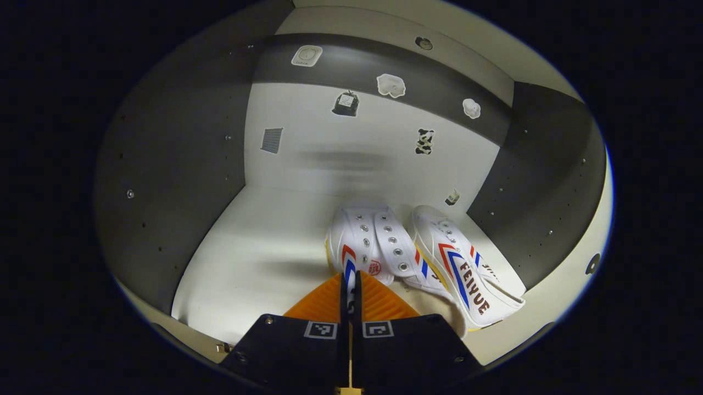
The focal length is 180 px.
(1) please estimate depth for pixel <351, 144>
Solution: 0.255 metres.
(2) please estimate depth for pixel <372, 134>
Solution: 0.247 metres.
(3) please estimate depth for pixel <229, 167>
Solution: 0.197 metres.
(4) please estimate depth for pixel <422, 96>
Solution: 0.209 metres.
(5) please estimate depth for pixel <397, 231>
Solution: 0.188 metres.
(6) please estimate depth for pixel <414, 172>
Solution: 0.295 metres.
